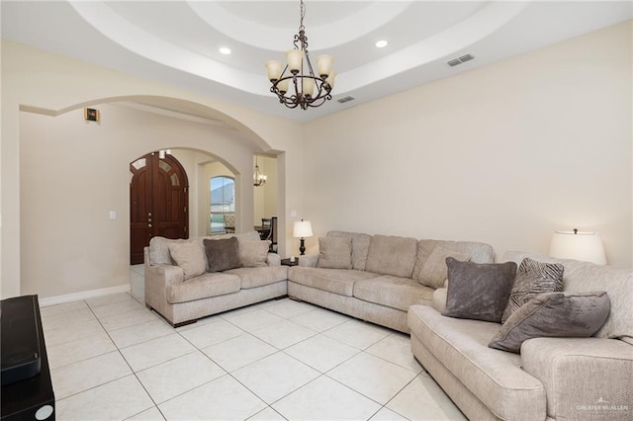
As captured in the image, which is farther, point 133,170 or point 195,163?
point 195,163

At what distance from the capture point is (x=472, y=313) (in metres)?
2.25

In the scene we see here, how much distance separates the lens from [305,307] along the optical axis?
3965 millimetres

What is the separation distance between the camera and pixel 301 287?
4.11 meters

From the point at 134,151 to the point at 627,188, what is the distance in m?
6.19

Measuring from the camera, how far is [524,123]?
3.13 metres

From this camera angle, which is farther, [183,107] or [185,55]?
[183,107]

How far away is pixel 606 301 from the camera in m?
1.63

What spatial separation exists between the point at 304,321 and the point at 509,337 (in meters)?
2.21

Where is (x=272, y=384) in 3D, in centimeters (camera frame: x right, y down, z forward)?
(-32, 128, 222)

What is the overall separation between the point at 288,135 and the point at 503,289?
410 cm

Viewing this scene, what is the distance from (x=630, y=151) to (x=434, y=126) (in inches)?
71.8

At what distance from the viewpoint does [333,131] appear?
505 centimetres

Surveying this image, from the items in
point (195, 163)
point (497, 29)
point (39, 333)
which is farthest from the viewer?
point (195, 163)

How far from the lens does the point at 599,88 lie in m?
2.73

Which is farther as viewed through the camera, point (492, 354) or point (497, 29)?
point (497, 29)

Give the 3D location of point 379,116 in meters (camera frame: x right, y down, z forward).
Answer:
(0.92, -1.38, 4.42)

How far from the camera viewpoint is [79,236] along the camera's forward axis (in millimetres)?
4402

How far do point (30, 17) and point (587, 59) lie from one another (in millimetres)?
4941

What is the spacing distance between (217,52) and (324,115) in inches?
82.2

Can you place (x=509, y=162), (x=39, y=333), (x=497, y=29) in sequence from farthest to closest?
(x=509, y=162), (x=497, y=29), (x=39, y=333)

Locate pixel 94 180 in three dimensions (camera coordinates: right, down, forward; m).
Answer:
(-3.35, -0.46, 4.56)

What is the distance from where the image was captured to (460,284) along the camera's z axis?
235 cm
